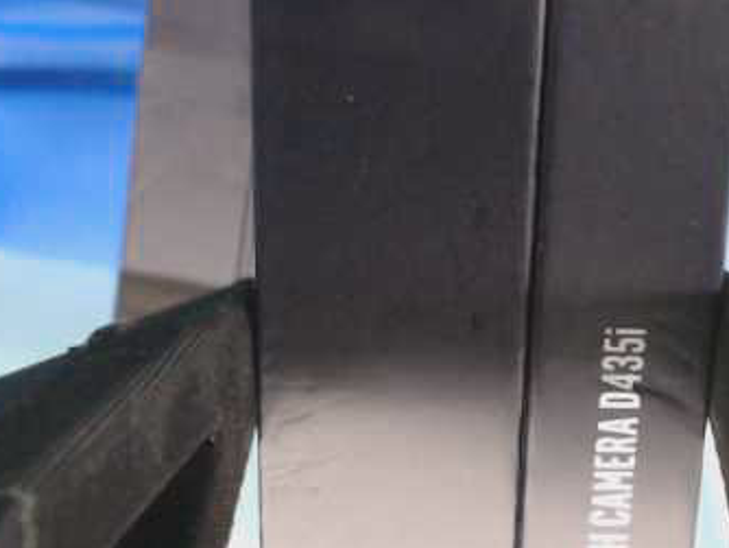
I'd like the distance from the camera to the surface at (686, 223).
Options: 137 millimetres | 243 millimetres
137 millimetres
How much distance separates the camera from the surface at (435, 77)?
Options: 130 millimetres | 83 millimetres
130 millimetres
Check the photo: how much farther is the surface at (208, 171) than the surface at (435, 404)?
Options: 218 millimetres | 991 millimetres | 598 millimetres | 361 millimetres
218 millimetres
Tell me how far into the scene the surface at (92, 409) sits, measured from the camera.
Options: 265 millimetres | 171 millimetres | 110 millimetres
110 millimetres
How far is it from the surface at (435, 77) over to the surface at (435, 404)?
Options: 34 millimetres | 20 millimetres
34 millimetres
